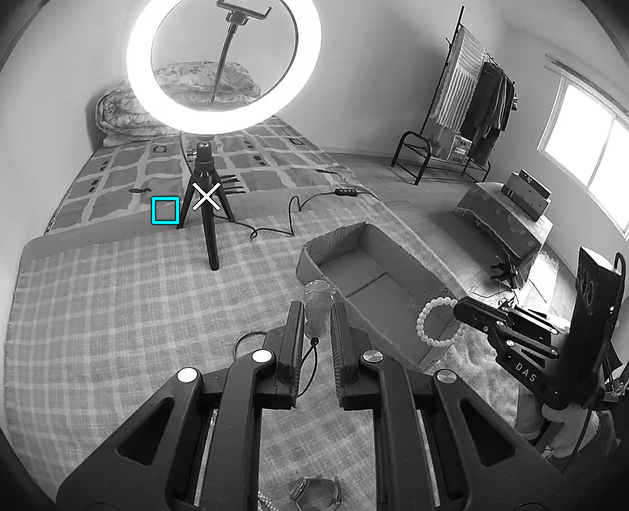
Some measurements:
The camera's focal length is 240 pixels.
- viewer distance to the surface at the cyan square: 45.1 cm.
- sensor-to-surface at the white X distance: 34.4 cm.
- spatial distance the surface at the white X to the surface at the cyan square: 19.0 cm.
